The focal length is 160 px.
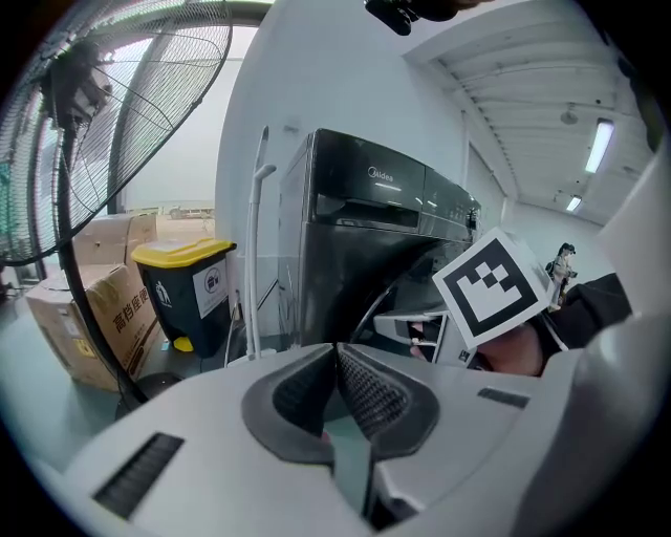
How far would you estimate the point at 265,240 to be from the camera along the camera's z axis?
0.796 meters

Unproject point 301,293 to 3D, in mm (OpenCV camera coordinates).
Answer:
(-54, 48, 253)

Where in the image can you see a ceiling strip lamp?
[600, 144]

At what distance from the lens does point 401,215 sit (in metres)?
0.263

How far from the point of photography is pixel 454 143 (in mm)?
1376

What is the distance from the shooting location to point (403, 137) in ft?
3.516

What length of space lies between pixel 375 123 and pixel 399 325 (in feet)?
4.564

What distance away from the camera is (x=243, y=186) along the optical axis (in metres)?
0.757

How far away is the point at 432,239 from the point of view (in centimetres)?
31.4

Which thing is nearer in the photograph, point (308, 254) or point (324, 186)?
point (324, 186)

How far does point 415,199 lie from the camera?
26.5 cm

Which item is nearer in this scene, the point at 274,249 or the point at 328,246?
the point at 328,246

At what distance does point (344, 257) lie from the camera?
0.251 meters

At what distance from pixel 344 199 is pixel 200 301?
75.4 cm

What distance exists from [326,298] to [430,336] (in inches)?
6.69

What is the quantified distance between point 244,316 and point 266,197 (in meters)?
0.729

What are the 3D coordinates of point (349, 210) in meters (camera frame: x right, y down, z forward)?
(0.022, -0.080, 0.229)

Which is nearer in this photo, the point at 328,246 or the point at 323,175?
the point at 323,175
